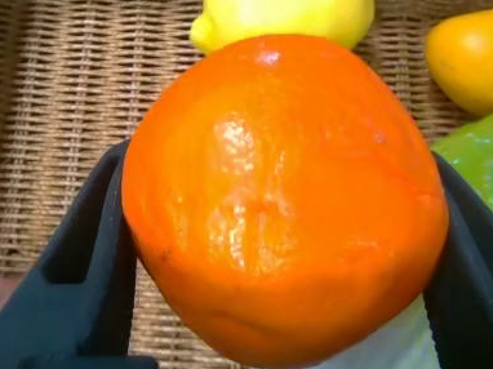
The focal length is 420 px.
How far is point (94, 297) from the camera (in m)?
0.076
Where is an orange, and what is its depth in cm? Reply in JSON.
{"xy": [285, 208], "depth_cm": 7.3}
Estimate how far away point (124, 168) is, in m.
0.096
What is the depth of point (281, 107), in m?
0.078
